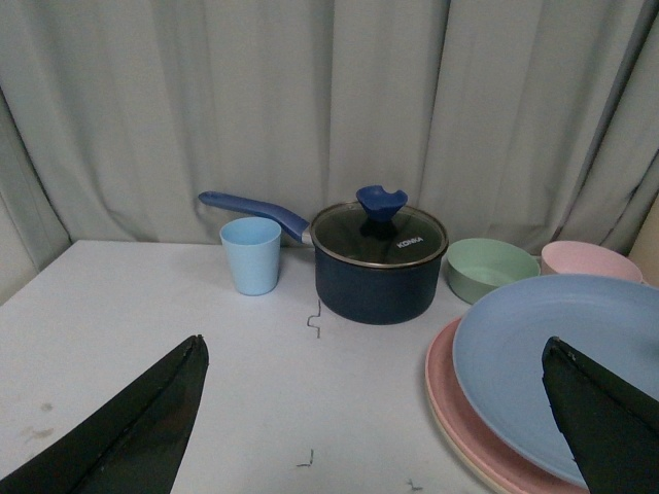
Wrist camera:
Is the pink plate at pixel 499,467 on the gripper's right or left side? Reply in plain English.
Answer: Right.
Suppose you drive the end effector forward by 7 cm. Would you still come up short of the pink plate at pixel 499,467? (yes/no)
Answer: Yes
